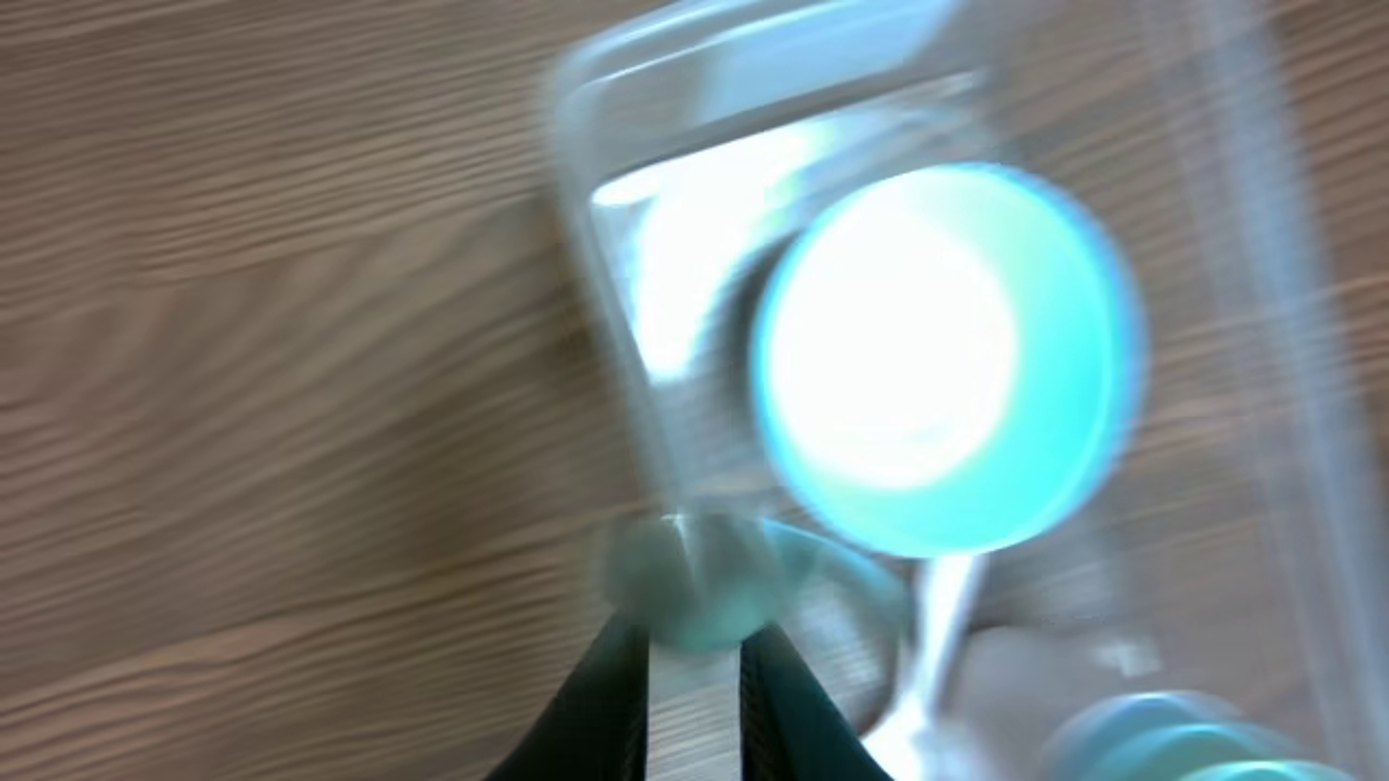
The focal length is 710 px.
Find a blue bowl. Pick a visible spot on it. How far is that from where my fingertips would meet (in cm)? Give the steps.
Where the fingertips would meet: pixel (690, 642), depth ≈ 9.5 cm
Blue bowl: pixel (947, 367), depth ≈ 26.2 cm
Forward = object depth − fingertip depth = 26.2 − 9.5 = 16.7 cm
Right of the fingertips ≈ 9.4 cm
Down from the fingertips ≈ -4.3 cm
Straight-line distance = √(forward² + right² + down²) = √(16.7² + 9.4² + (-4.3)²) = 19.6 cm
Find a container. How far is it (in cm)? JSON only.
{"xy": [745, 107], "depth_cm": 25.8}
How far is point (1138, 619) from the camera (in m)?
0.307
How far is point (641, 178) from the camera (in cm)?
26.2
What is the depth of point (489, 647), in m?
0.268
